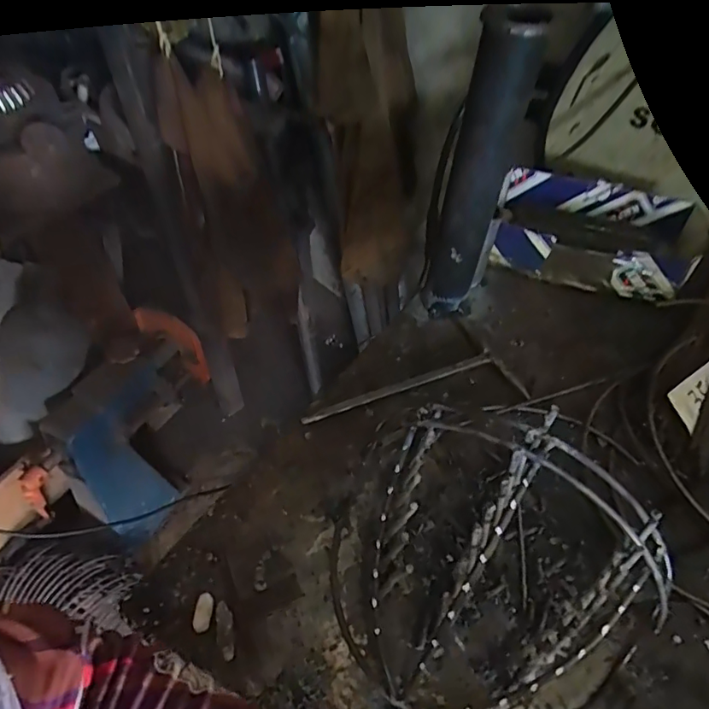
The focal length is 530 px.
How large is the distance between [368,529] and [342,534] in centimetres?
2.3

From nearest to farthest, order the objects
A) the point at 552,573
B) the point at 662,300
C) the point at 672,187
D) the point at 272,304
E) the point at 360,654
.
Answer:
1. the point at 360,654
2. the point at 552,573
3. the point at 662,300
4. the point at 672,187
5. the point at 272,304

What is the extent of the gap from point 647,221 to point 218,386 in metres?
1.141

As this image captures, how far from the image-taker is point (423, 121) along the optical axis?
1.071 meters

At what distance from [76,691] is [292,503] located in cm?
22.7

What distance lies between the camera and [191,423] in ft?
5.109

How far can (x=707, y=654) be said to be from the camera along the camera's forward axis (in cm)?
38.2

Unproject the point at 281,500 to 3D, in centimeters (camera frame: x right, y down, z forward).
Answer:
(-6.2, 12.3, 44.4)

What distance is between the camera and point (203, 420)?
155.0cm

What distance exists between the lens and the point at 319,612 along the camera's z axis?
388 mm

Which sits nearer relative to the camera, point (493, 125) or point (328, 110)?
point (493, 125)

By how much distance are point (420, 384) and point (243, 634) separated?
264 millimetres

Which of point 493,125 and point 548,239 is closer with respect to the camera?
point 493,125

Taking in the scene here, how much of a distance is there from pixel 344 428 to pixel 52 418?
32.27 inches

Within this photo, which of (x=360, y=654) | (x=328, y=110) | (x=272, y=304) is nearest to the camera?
(x=360, y=654)

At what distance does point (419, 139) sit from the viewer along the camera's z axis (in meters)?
1.104

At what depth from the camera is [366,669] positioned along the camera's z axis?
368 mm

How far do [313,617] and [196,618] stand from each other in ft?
0.271

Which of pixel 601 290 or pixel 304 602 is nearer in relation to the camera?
pixel 304 602

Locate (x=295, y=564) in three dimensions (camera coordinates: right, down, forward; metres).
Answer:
(-0.045, 0.163, 0.409)

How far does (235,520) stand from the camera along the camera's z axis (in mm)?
436

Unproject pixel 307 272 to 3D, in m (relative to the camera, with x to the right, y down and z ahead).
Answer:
(-0.128, -0.223, 1.425)

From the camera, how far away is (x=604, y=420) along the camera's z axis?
49.8 centimetres
